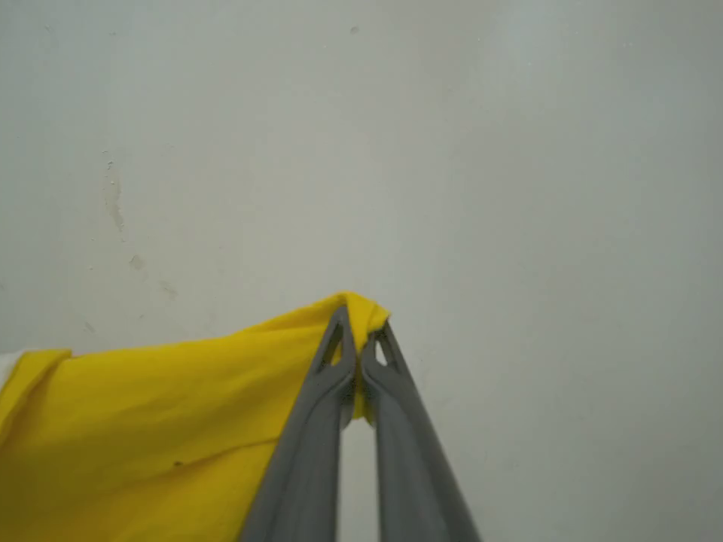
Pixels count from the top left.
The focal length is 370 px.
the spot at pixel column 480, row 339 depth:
398 millimeters.
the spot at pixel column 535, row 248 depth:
389 millimeters.
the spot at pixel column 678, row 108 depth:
376 millimeters.
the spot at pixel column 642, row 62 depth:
376 millimeters.
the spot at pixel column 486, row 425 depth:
404 millimeters.
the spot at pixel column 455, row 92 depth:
388 millimeters.
